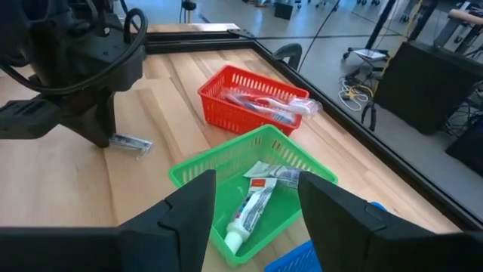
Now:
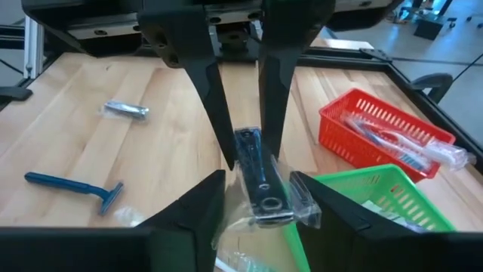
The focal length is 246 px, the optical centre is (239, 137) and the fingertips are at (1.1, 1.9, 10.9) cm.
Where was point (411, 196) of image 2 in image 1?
[287, 148]
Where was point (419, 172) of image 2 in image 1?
[288, 126]
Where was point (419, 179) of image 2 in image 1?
[290, 131]
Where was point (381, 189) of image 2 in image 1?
[264, 148]
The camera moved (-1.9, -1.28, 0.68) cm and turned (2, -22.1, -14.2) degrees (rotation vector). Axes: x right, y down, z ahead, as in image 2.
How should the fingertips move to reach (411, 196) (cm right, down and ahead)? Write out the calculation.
In image 1: (287, 148)
Lens distortion: small, but the shift is too small to rely on once the turn is undone
Depth by eye ~ 25.9 cm
Right of the camera ~ 18.4 cm
Down from the camera ~ 6.3 cm
From the fingertips = (right, down, depth) - fingertips = (18.4, 6.3, 25.9) - (1.1, 1.9, 10.9) = (17.3, 4.4, 15.0) cm
Between the fingers? no
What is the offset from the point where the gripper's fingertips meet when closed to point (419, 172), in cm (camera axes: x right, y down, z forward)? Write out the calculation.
In image 1: (288, 126)
Lens distortion: small, but the shift is too small to rely on once the turn is undone
Depth by eye ~ 27.6 cm
Right of the camera ~ 20.5 cm
Down from the camera ~ 4.0 cm
From the fingertips = (right, down, depth) - fingertips = (20.5, 4.0, 27.6) - (1.1, 1.9, 10.9) = (19.4, 2.1, 16.7) cm
Between the fingers? no
